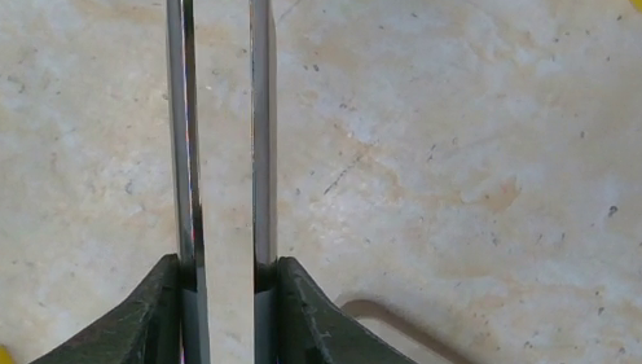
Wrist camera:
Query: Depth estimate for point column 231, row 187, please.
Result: About 10.8 in from the camera.
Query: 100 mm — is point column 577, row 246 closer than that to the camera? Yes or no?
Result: no
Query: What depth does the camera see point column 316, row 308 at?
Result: Maybe 4.1 in.
